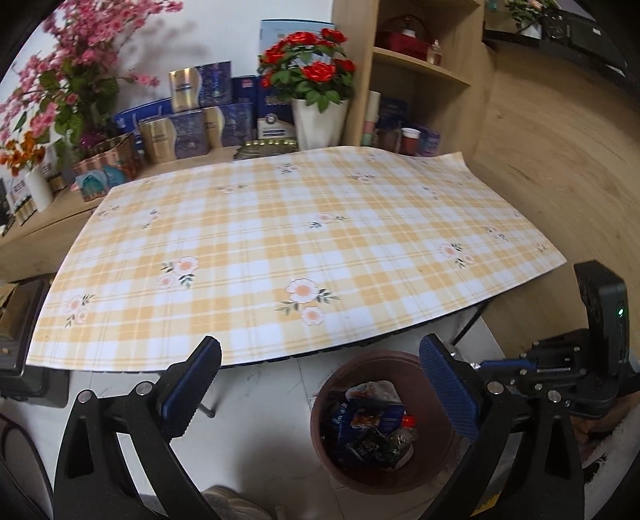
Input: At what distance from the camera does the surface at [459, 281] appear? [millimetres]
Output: 338 mm.
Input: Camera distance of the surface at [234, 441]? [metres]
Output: 0.528 m.
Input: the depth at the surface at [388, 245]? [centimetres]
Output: 38.4 cm.
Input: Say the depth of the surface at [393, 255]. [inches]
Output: 14.5 in.
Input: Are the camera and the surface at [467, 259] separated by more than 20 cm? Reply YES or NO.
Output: YES.
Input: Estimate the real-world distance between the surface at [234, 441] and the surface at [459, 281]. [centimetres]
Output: 67.8 cm.
